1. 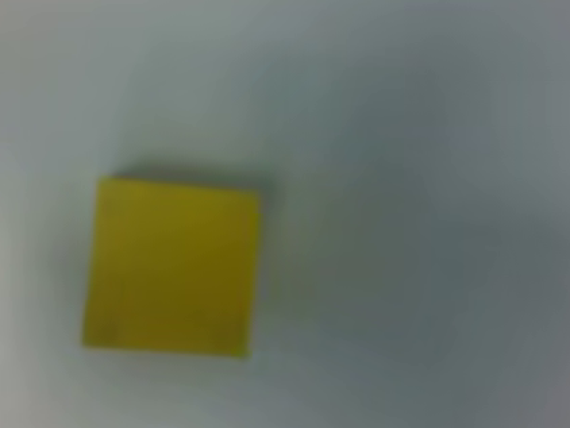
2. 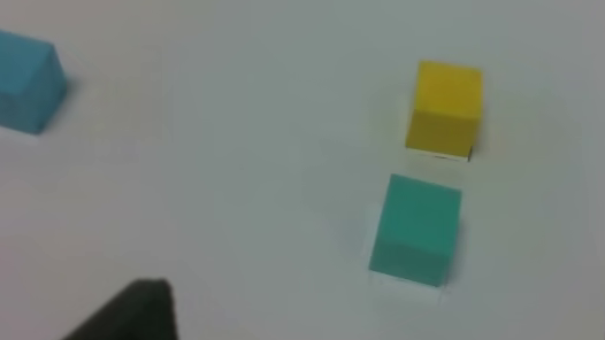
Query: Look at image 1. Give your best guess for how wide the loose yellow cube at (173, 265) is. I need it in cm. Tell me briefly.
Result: Approximately 3.8cm.
